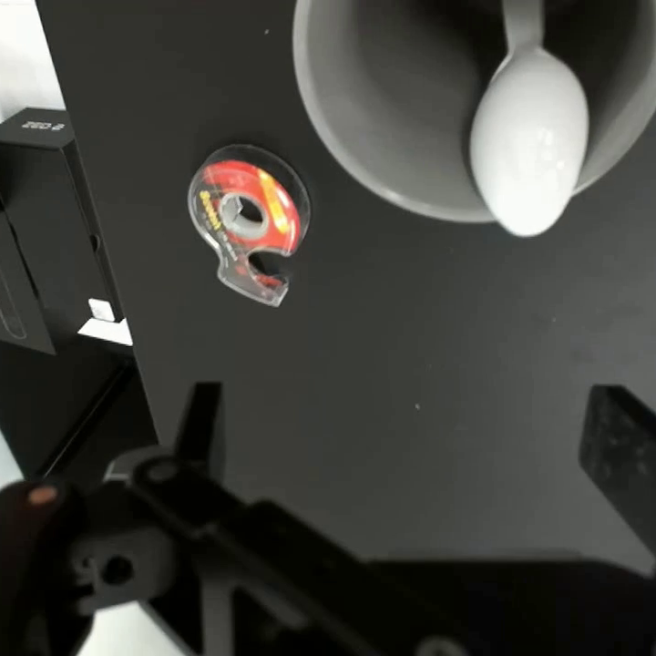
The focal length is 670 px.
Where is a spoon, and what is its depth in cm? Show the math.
Position in the image: (527, 135)
Opposite edges: (479, 105), (587, 132)
Size in pixels = √((587 − 479)² + (132 − 105)²) = 111 px
True size ≈ 2.8 cm
Distance = focal length × true size ÷ size in pixels = 670 × 2.8 ÷ 111 = 16.9 cm
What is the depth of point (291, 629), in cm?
8.1
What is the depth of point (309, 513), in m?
0.562
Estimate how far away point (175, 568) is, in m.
0.115
